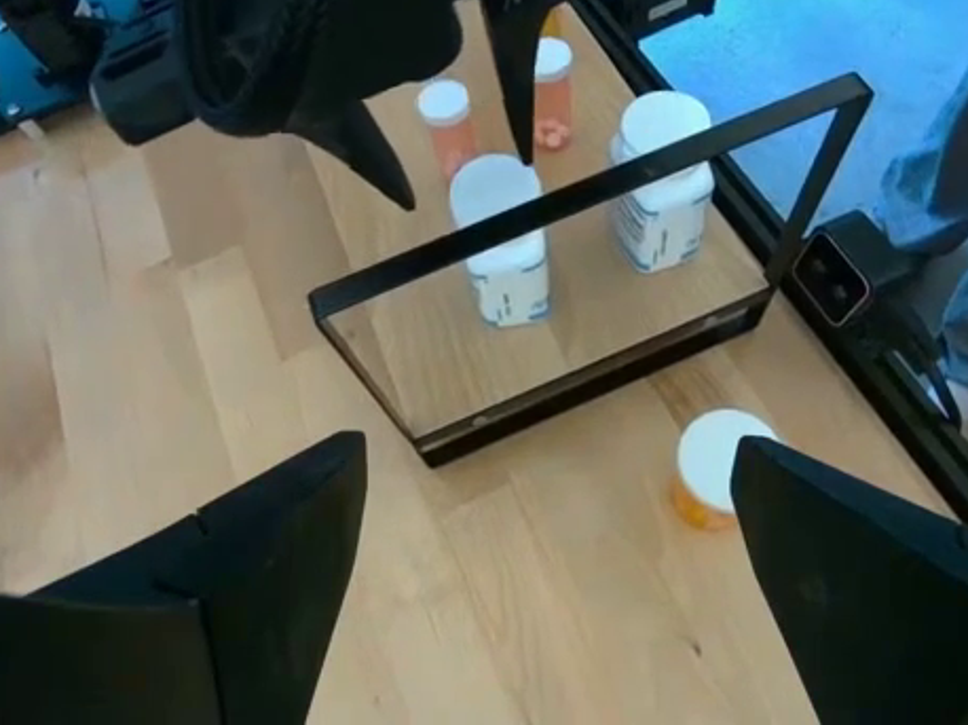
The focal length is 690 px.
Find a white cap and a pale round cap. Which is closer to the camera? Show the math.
White cap: at (444, 98), depth: about 34.9 cm
Pale round cap: at (706, 451), depth: about 29.7 cm
Depths: 29.7 < 34.9
Closer to the camera: pale round cap
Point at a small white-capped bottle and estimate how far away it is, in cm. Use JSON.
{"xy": [660, 210], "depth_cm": 31.1}
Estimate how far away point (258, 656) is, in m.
0.071
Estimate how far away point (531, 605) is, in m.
0.342
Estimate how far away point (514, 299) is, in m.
0.331
